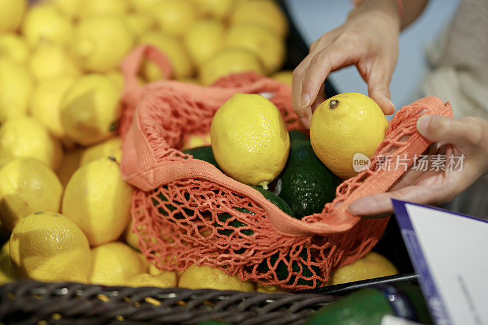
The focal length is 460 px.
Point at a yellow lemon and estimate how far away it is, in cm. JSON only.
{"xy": [249, 139], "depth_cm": 38.8}
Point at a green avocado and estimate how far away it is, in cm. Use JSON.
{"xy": [305, 181], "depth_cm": 40.4}
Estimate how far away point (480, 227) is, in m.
0.344
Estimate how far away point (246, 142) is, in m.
0.387
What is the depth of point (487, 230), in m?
0.344
